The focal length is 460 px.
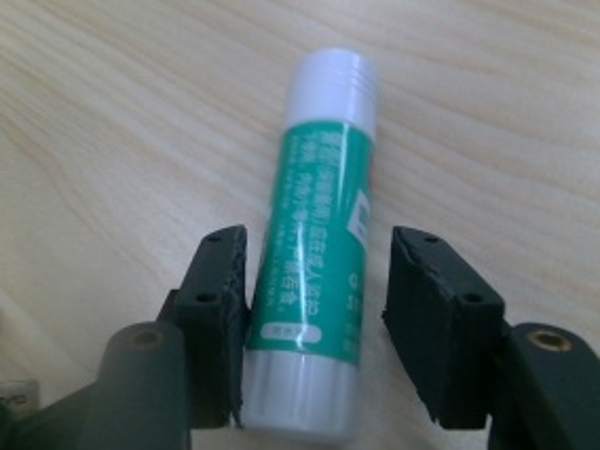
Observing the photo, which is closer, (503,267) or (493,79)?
(503,267)

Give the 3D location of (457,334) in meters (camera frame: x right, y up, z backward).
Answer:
(0.024, -0.017, -0.071)

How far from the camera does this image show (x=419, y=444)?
4.17 inches

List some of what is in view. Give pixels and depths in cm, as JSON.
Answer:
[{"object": "green glue stick", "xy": [311, 246], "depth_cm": 9.1}]

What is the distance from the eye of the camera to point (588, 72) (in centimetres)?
15.7

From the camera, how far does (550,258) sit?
126 mm

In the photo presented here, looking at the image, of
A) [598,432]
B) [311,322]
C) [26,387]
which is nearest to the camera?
[598,432]

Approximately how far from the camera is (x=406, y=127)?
0.489ft

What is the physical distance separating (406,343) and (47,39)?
17.7 cm

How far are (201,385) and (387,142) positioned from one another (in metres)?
0.100

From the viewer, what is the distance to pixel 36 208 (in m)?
0.140

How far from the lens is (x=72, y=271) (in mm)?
129

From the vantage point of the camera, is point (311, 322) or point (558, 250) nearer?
point (311, 322)

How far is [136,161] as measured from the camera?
0.147 m

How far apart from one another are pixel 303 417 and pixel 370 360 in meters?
0.039

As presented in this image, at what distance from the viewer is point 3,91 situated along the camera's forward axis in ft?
0.539

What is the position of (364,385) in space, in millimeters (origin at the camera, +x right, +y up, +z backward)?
(16, -39, -112)

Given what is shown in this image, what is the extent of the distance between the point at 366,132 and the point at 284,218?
0.105ft
